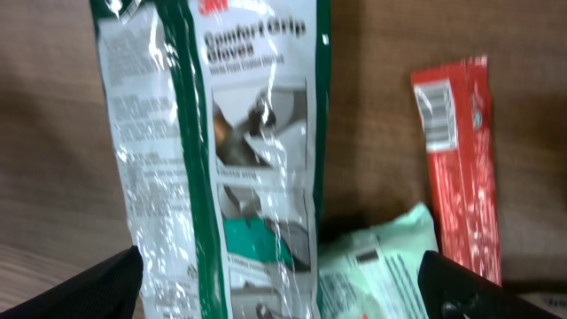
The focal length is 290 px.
### Would shoving the green packet at pixel x=370, y=261 leftward bring it closer to the middle of the picture?
Yes

### Which way should the gripper drift, right or left, to steer clear of the green packet at pixel x=370, y=261?
Left

